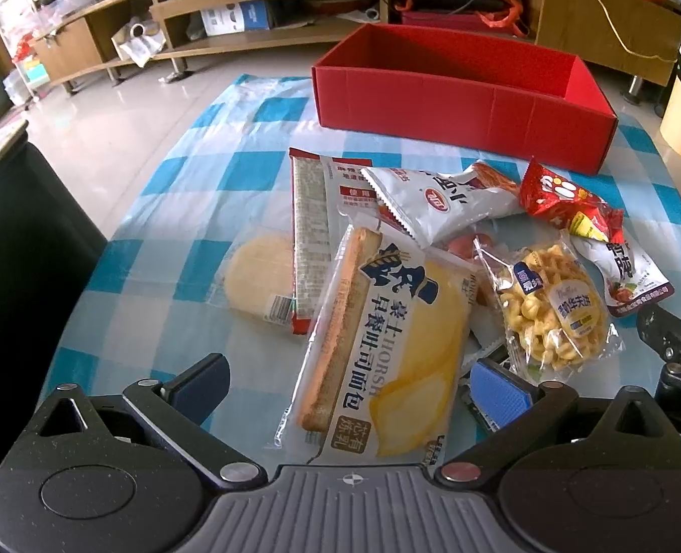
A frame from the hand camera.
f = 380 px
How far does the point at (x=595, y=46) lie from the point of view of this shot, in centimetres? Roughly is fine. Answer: 66 cm.
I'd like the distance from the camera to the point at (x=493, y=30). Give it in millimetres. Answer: 768 mm.
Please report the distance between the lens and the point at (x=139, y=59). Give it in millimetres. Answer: 998 mm.
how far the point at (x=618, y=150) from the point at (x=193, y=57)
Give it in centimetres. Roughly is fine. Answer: 134 cm.
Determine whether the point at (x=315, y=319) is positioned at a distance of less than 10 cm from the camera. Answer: No.
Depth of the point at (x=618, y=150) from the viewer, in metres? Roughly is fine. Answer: 0.32 m.
